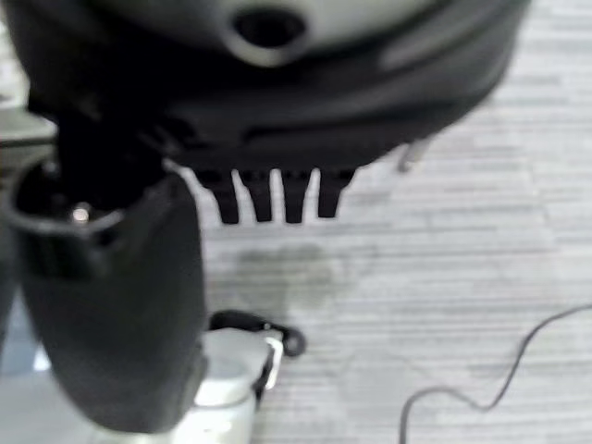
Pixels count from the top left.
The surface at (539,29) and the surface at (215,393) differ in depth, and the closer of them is the surface at (215,393).
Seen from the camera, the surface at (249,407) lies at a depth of 272 millimetres.
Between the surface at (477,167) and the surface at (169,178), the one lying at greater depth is the surface at (477,167).
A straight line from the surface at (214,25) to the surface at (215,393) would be 280 millimetres long.
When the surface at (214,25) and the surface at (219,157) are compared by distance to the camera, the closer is the surface at (214,25).
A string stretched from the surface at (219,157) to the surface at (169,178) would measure 14 millimetres.
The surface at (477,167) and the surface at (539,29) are 442 millimetres apart.
